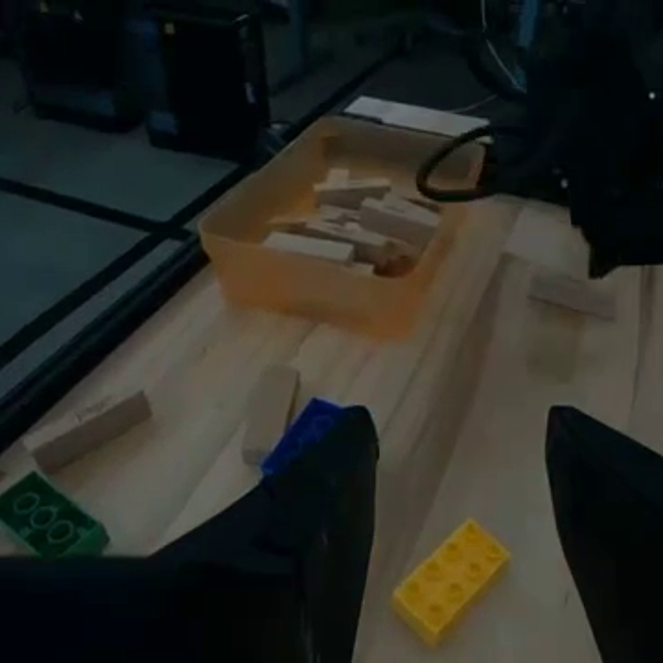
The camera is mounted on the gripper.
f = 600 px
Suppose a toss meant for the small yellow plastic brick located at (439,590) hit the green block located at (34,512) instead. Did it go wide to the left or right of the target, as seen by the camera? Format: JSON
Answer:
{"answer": "left"}
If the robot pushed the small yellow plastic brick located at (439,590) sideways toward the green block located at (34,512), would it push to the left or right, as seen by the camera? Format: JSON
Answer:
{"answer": "left"}
